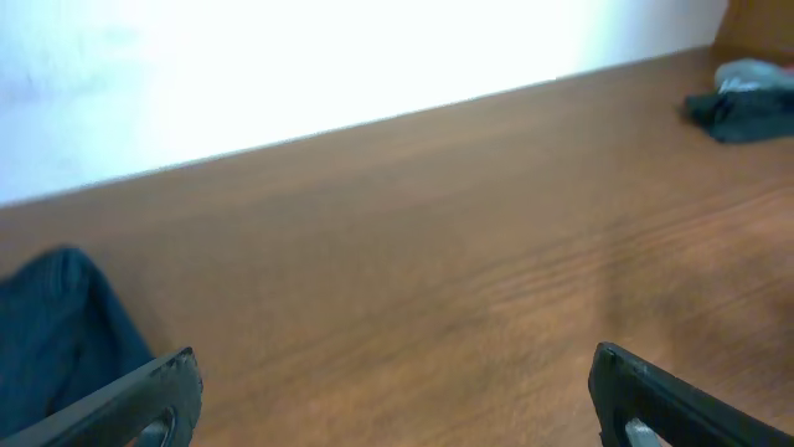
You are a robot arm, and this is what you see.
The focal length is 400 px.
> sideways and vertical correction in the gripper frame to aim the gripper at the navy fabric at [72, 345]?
Aligning the claw with the navy fabric at [72, 345] in the gripper frame takes 217 mm left and 117 mm down.
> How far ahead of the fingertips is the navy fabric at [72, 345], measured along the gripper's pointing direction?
The navy fabric at [72, 345]: 131 mm.
